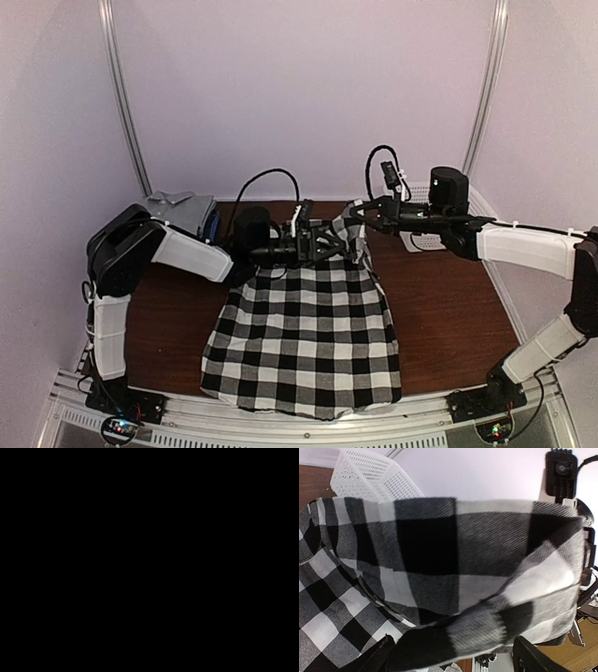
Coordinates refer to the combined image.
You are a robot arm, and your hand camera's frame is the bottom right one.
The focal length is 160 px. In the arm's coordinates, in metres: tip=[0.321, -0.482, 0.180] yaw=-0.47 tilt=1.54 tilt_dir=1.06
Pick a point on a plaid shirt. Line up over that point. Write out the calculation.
Plaid shirt: at (439, 565)
Spot straight below the gripper: (454, 645)
Offset right in the image ≈ -0.040 m
Offset up in the image ≈ 0.032 m
Image right, in the arm's axes = (cos(yaw), sin(yaw)) = (cos(-0.47), sin(-0.47)) = (0.892, -0.453)
Image up, in the arm's axes = (-sin(yaw), cos(yaw)) = (0.453, 0.892)
Move = offset right * image right + offset up * image up = -0.040 * (0.892, -0.453) + 0.032 * (0.453, 0.892) = (-0.021, 0.047) m
Target = tip + move = (0.321, -0.482) + (-0.021, 0.047) = (0.300, -0.435) m
Distance to move = sqrt((-0.021)^2 + 0.047^2) = 0.051 m
Lined up already (within 0.02 m)? 0.051 >= 0.02, so no
